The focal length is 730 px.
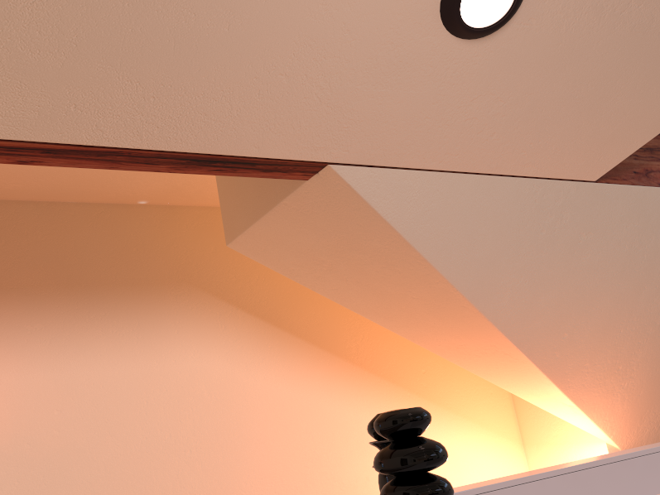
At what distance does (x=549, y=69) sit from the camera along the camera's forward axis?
2.13 meters

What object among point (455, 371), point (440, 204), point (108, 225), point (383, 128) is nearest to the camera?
point (383, 128)

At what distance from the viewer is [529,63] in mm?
2085

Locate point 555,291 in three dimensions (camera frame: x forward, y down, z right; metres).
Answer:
(2.69, 0.16, 0.84)

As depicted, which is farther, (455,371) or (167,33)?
(455,371)

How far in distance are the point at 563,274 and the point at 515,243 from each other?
0.31 m

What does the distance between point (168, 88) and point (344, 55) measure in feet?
1.43

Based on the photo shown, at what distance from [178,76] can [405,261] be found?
995mm

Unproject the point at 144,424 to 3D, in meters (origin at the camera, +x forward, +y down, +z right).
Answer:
(2.89, 0.70, -0.73)

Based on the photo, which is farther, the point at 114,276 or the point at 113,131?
the point at 114,276

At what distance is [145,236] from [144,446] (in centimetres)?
88

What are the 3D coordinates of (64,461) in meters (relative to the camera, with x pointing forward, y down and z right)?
(2.71, 0.79, -0.99)

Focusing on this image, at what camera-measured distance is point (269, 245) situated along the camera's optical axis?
259 centimetres

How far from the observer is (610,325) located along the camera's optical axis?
9.59 ft

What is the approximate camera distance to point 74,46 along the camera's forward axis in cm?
157

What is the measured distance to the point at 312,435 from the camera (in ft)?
10.5

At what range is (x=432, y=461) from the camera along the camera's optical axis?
1.42m

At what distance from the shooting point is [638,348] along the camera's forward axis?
307cm

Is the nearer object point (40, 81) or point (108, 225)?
point (40, 81)

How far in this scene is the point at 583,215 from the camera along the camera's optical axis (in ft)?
8.59

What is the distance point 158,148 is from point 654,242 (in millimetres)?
2012

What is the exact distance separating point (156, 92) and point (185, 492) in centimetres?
178

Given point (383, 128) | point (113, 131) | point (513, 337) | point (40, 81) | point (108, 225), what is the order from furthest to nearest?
1. point (108, 225)
2. point (513, 337)
3. point (383, 128)
4. point (113, 131)
5. point (40, 81)
